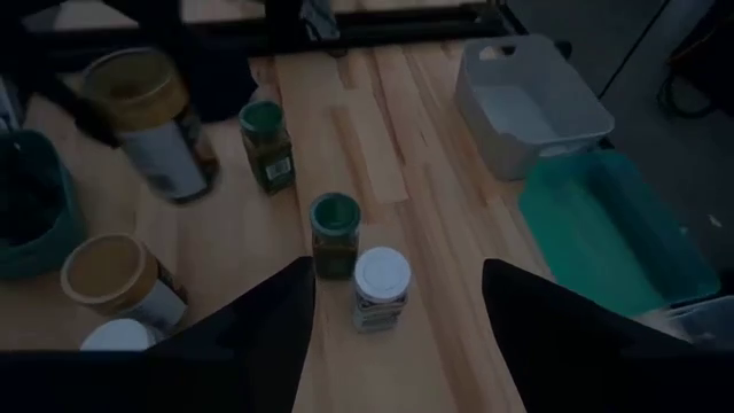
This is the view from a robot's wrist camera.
After mirroring the image left-to-right, on which side of the gripper, right or left, would the green-topped jar located at (335, 213) sit?
Answer: right
Suppose a hand presses on the camera-view right side of the green-topped jar located at (335, 213) and shoves it sideways; will the green-topped jar located at (335, 213) go toward the gripper or away from the gripper?
Answer: away from the gripper
